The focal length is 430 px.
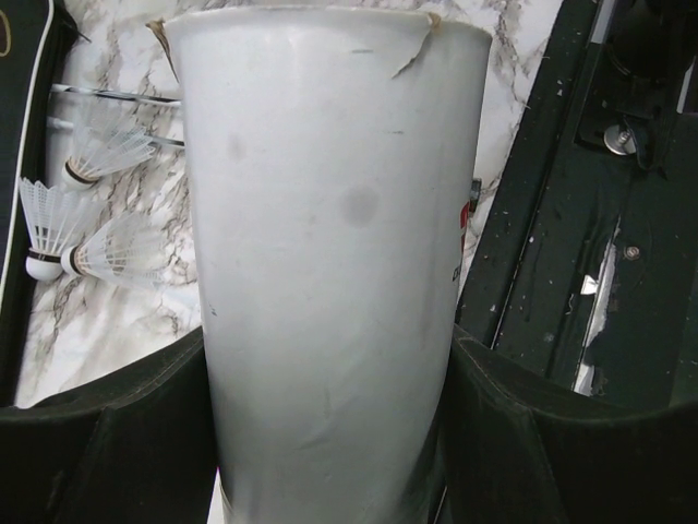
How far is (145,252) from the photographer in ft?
1.19

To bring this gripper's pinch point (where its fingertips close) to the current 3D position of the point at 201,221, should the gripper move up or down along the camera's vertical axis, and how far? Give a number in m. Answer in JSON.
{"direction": "up", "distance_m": 0.028}

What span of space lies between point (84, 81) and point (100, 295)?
0.23 m

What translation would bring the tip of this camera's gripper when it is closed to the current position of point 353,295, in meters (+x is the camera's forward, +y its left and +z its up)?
(-0.072, -0.007, 0.014)

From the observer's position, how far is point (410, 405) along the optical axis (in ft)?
0.30

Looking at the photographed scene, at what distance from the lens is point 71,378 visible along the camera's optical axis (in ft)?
1.11

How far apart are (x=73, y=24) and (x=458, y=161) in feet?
1.72

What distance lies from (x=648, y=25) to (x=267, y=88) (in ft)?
1.27

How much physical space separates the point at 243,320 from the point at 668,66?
0.42 m

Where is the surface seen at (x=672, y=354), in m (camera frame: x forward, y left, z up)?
(0.306, -0.232, -0.063)

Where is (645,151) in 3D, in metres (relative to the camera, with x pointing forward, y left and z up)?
(0.348, -0.241, 0.095)

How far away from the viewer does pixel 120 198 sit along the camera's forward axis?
1.254 ft

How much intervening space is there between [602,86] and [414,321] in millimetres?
389

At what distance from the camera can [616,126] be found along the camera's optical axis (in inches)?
14.04

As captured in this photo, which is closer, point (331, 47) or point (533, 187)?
point (331, 47)

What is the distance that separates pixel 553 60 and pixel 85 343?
476 mm

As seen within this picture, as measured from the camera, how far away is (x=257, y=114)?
0.222 feet

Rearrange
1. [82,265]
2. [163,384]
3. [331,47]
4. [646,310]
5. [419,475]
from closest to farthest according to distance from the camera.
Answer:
[331,47]
[163,384]
[419,475]
[646,310]
[82,265]

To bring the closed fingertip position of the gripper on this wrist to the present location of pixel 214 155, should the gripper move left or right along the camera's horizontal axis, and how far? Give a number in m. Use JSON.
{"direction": "left", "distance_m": 0.017}

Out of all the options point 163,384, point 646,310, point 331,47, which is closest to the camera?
point 331,47

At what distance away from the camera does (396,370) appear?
0.281 feet

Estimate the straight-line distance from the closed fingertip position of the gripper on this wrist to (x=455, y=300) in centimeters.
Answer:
6.1

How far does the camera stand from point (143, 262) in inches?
14.20

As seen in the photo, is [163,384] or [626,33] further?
[626,33]

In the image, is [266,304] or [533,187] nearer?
[266,304]

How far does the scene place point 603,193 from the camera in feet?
1.14

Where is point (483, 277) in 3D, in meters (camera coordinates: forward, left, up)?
(0.337, -0.104, -0.008)
